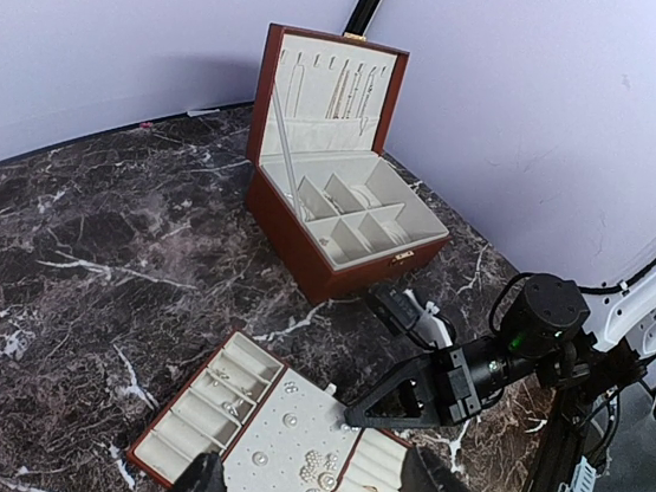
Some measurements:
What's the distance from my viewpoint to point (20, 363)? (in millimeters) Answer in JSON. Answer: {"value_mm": 265}
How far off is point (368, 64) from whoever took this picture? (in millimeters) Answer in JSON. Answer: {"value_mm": 527}
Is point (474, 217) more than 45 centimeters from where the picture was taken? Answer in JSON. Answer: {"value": true}
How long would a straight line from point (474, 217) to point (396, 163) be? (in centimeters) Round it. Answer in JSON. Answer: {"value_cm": 20}
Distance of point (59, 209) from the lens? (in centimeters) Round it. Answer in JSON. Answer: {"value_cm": 38}
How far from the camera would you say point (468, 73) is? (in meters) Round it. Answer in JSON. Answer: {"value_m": 0.71}
